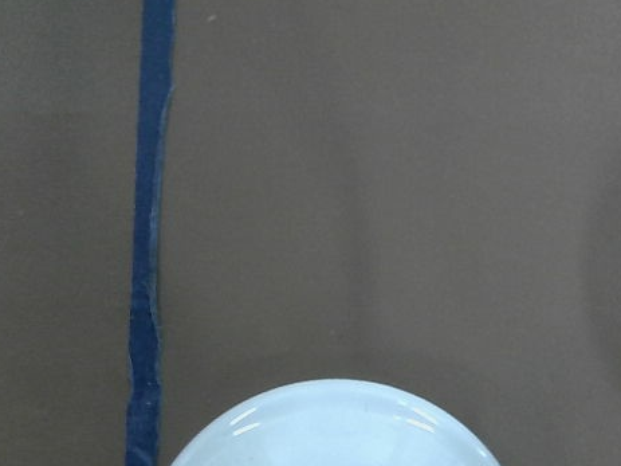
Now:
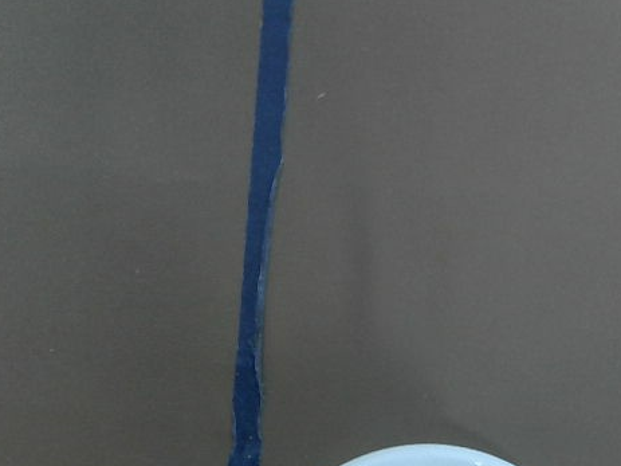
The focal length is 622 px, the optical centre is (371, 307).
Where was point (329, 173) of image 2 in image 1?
[222, 101]
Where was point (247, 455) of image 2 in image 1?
[146, 402]
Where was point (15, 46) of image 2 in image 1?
out of view
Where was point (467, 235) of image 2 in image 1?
[371, 162]
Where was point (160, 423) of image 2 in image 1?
[52, 372]
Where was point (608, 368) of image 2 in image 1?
[522, 296]
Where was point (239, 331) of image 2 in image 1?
[132, 271]
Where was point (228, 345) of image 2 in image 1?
[122, 287]
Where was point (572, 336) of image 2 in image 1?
[484, 264]
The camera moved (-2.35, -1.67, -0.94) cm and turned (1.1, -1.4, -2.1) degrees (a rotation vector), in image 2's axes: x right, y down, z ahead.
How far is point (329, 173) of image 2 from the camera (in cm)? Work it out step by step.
Match in image 1: (222, 101)
Lens distortion: small
With the camera's turn undone = (222, 101) rotated by (-1.1, 1.4, 2.1) degrees = (246, 110)
Disparity in x = 246 - 329 = -83 px
Pixels from centre = 246 - 371 = -125 px
Depth = (focal length * move right - pixels from centre * move ahead) / disparity = (622 * (-2.35) - (-125) * (-0.94)) / (-83) = (-1461.7 - 117.5) / (-83) = -1579.2 / (-83) = 19.0 cm
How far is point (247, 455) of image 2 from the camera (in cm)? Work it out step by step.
Match in image 1: (146, 402)
Lens distortion: small
With the camera's turn undone = (146, 402) rotated by (-1.1, 1.4, 2.1) degrees = (159, 405)
Disparity in x = 159 - 247 = -88 px
Pixels from centre = 159 - 371 = -212 px
Depth = (focal length * move right - pixels from centre * move ahead) / disparity = (622 * (-2.35) - (-212) * (-0.94)) / (-88) = (-1461.7 - 199.28) / (-88) = -1660.98 / (-88) = 18.9 cm
